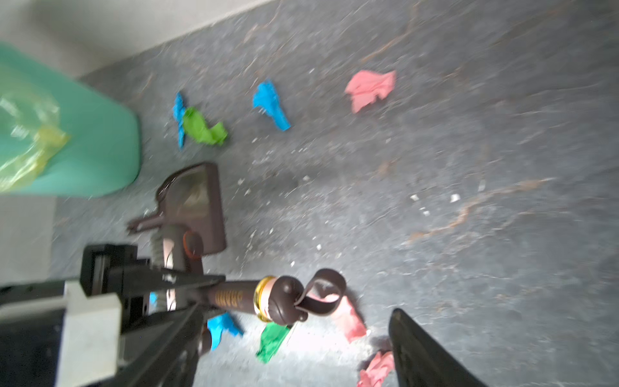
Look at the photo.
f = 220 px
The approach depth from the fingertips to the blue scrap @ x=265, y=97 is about 34.7 cm.
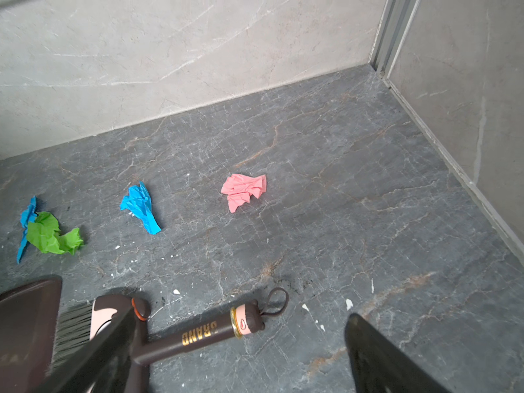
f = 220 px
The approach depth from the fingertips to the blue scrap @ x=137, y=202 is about 24.4 cm.
